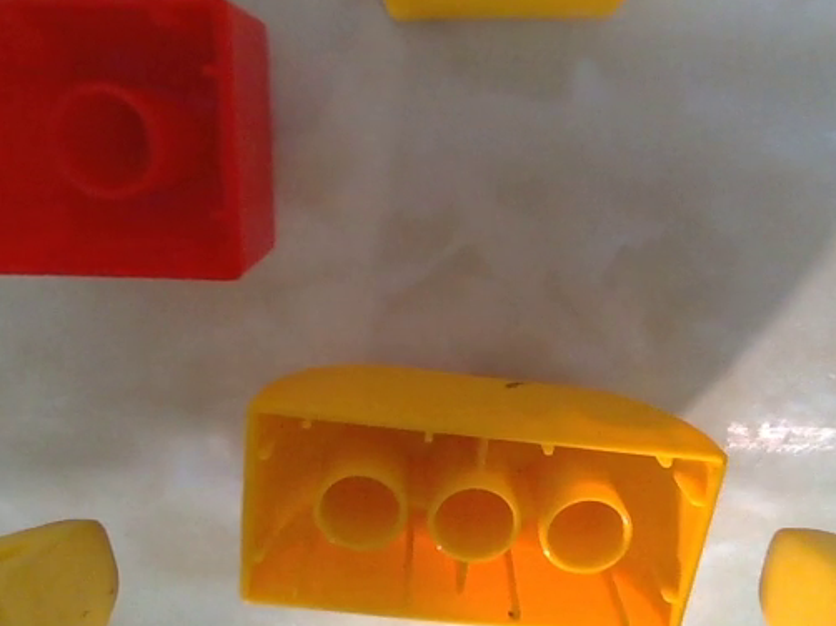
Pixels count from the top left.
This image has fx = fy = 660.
[request] If I drag the red lego near (110, 132) straight away from the upturned yellow lego near (477, 506), which way does it move in the image, left or right?
[reply] left
[request] If the image were flipped left-to-right, on which side of the red lego near (110, 132) would the upturned yellow lego near (477, 506) be, left or right?
[reply] left
